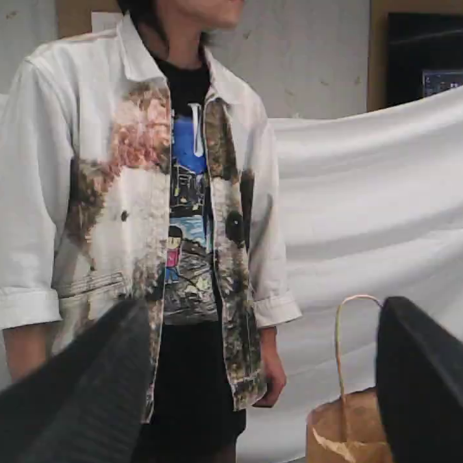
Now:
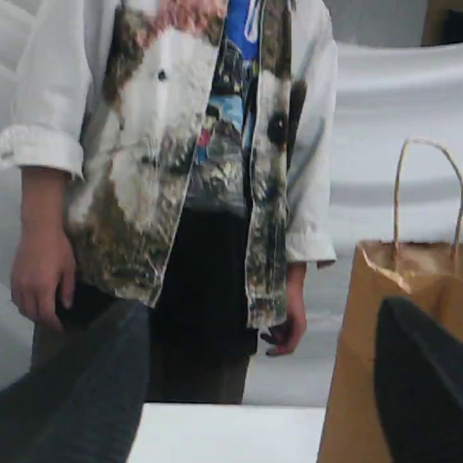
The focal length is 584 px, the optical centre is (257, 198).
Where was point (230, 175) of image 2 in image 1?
[203, 288]
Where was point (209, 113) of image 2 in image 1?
[172, 235]
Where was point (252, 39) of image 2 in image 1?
[198, 154]
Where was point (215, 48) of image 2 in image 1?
[167, 175]
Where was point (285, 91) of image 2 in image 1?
[236, 192]
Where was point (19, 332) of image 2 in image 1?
hidden
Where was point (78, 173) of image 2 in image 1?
[57, 318]
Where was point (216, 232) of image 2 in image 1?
[195, 344]
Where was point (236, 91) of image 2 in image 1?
[195, 209]
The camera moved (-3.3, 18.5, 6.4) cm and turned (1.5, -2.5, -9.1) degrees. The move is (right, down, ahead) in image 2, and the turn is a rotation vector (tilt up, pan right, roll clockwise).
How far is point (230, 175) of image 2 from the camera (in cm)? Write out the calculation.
In image 1: (203, 288)
Lens distortion: small
Without the rotation = (203, 288) rotated by (-1.5, 2.5, 9.1) degrees = (214, 296)
Shift in y = 296 - 175 = 121 px
Pixels from centre = 296 - 198 = 98 px
Depth = (focal length * move down - pixels from centre * move ahead) / shift = (584 * 18.5 - 98 * 6.4) / 121 = (10804 - 627.2) / 121 = 10176.8 / 121 = 84.1 cm
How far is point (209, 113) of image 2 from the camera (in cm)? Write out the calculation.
In image 1: (172, 235)
Lens distortion: small
Without the rotation = (172, 235) rotated by (-1.5, 2.5, 9.1) degrees = (192, 238)
Shift in y = 238 - 113 = 125 px
Pixels from centre = 238 - 198 = 40 px
Depth = (focal length * move down - pixels from centre * move ahead) / shift = (584 * 18.5 - 40 * 6.4) / 125 = (10804 - 256) / 125 = 10548 / 125 = 84.4 cm
